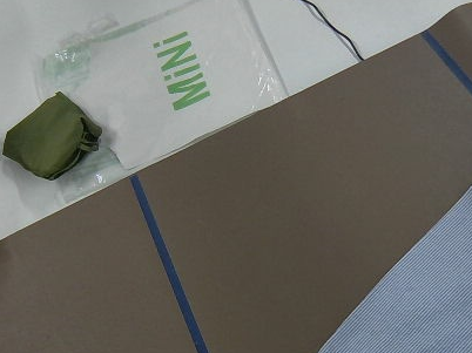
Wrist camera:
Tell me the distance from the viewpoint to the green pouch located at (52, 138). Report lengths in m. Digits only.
0.777
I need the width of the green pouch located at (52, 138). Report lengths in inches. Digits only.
4.5
